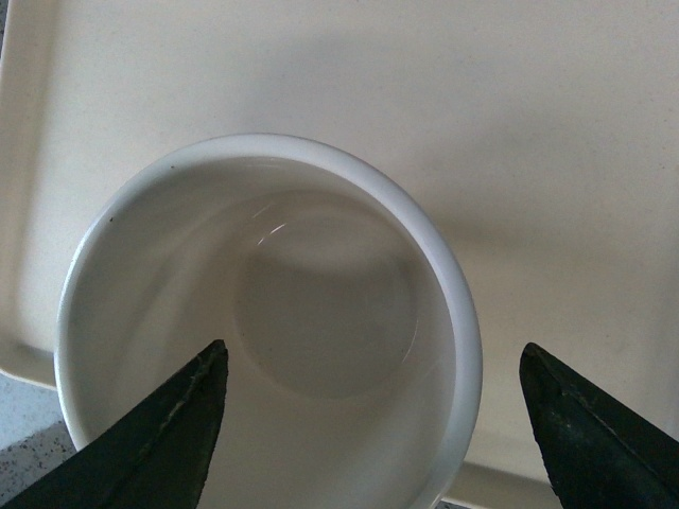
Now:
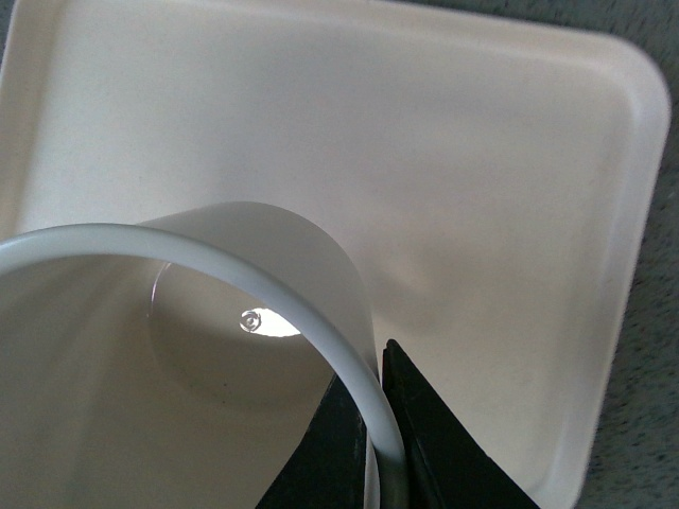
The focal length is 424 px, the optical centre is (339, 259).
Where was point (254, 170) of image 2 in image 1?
[285, 107]
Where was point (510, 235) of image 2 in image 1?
[608, 154]
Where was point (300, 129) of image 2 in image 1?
[336, 54]
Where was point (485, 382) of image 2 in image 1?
[587, 339]
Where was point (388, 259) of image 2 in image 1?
[454, 197]
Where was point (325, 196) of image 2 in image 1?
[371, 129]
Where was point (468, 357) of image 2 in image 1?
[563, 310]
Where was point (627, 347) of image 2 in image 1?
out of view
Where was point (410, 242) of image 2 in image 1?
[479, 174]
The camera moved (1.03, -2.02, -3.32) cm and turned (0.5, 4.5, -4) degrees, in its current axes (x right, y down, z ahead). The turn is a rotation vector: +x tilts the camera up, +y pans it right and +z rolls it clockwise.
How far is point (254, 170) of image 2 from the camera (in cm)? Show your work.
Same point in image 1: (285, 107)
Lens distortion: small
Corrected for the turn = (285, 107) rotated by (-0.5, -4.5, 4) degrees = (262, 105)
Parallax in y = 105 - 170 = -65 px
Pixels from centre = 105 - 259 = -154 px
Depth = (focal length · move down - pixels from centre · move ahead) / parallax = (424 · (-2.02) - (-154) · (-3.32)) / (-65) = (-856.48 - 511.28) / (-65) = -1367.76 / (-65) = 21.0 cm
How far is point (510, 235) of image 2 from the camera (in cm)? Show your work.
Same point in image 1: (608, 154)
Lens distortion: small
Corrected for the turn = (608, 154) rotated by (-0.5, -4.5, 4) degrees = (569, 180)
Parallax in x = 569 - 510 = 59 px
Pixels from centre = 569 - 339 = 230 px
Depth = (focal length · move right - pixels from centre · move ahead) / parallax = (424 · 1.03 - 230 · (-3.32)) / 59 = (436.72 - (-763.6)) / 59 = 1200.32 / 59 = 20.3 cm
